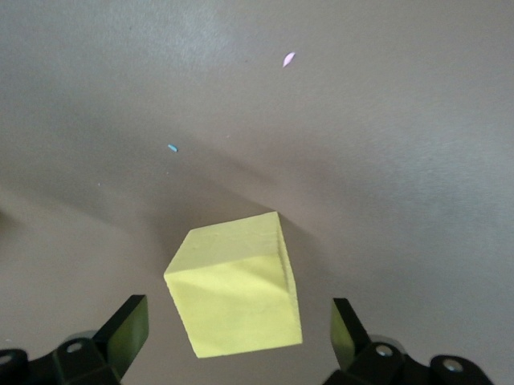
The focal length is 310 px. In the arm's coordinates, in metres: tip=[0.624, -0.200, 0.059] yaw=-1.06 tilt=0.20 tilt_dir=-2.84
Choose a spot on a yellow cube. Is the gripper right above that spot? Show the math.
Yellow cube: at (238, 293)
Going straight down, the gripper lands at: (241, 305)
Offset right in the image ≈ -0.001 m
Offset up in the image ≈ 0.008 m
Image right, in the arm's axes = (cos(yaw), sin(yaw)) = (cos(-1.06), sin(-1.06)) = (0.489, -0.872)
Image up, in the arm's axes = (-sin(yaw), cos(yaw)) = (0.872, 0.489)
Move = offset right * image right + offset up * image up = -0.001 * (0.489, -0.872) + 0.008 * (0.872, 0.489) = (0.006, 0.005) m
Goal = tip + move = (0.624, -0.200) + (0.006, 0.005) = (0.630, -0.195) m
Distance to move = sqrt(0.006^2 + 0.005^2) = 0.008 m
Lined up (within 0.02 m)? 0.008 < 0.02, so yes
